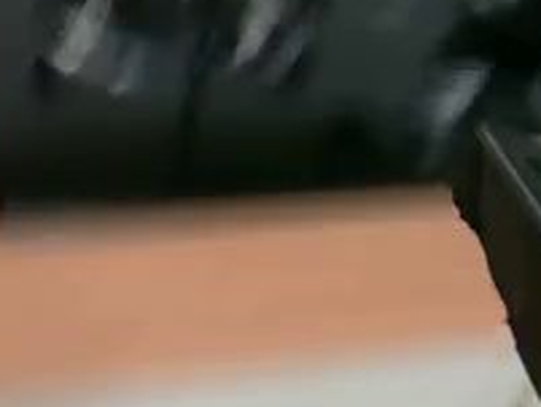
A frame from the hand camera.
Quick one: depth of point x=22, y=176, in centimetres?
~52.1 centimetres
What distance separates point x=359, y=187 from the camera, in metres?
~0.584 metres
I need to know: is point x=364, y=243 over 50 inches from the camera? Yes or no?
no
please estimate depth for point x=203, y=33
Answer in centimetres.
~67.2 centimetres
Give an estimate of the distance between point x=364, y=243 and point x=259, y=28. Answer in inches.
~9.0 inches
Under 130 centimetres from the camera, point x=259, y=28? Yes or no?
yes
